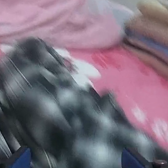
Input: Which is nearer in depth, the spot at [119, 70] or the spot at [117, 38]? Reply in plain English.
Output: The spot at [119, 70] sits closer.
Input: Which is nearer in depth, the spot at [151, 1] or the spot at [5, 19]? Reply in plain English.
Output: The spot at [5, 19] sits closer.
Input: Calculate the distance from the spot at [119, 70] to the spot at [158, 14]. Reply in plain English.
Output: Around 274mm.
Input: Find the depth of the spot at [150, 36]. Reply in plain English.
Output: The depth is 808mm.
